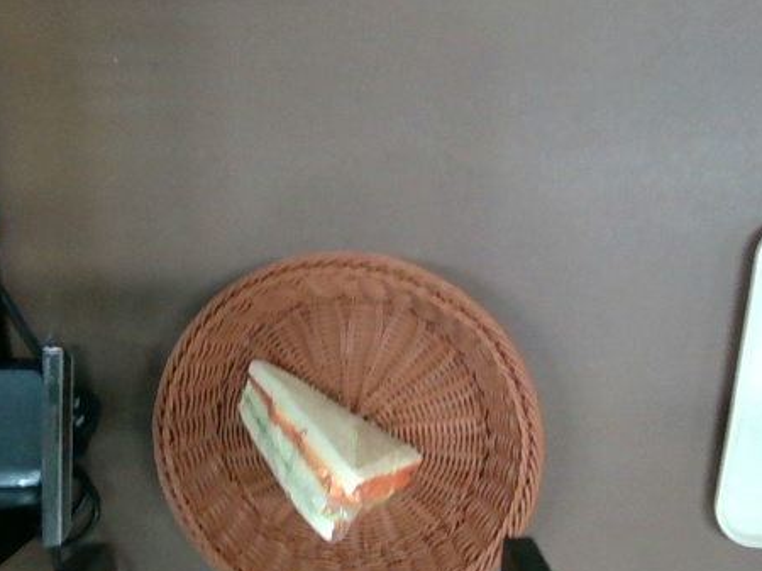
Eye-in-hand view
To grasp the sandwich seen at (327,451), the gripper must open about 7.6 cm.
The round reddish-brown basket seen at (441,358) and the sandwich seen at (327,451) differ in depth, and the closer of them is the sandwich.
